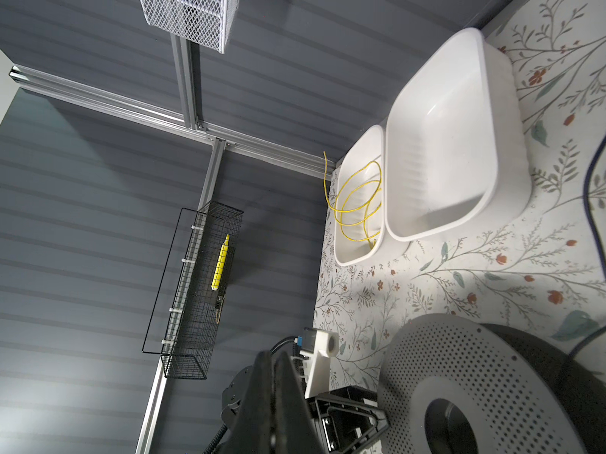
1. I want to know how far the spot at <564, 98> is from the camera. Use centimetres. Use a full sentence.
In this image, the depth of the spot at <564, 98> is roughly 28.2 cm.
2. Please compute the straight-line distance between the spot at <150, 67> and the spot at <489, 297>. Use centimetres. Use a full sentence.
The distance from the spot at <150, 67> to the spot at <489, 297> is 75.4 cm.
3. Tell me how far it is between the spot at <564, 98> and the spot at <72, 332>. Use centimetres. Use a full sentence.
Measured in 3D, the distance from the spot at <564, 98> to the spot at <72, 332> is 94.8 cm.
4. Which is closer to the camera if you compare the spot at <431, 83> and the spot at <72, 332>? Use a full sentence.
In this photo, of the spot at <431, 83> and the spot at <72, 332>, the one closer to the camera is the spot at <431, 83>.
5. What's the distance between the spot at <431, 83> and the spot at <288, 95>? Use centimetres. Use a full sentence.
The straight-line distance between the spot at <431, 83> and the spot at <288, 95> is 31.3 cm.
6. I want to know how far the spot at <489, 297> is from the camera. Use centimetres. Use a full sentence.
The camera sees the spot at <489, 297> at a depth of 30.7 cm.
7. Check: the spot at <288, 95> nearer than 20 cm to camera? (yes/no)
No.
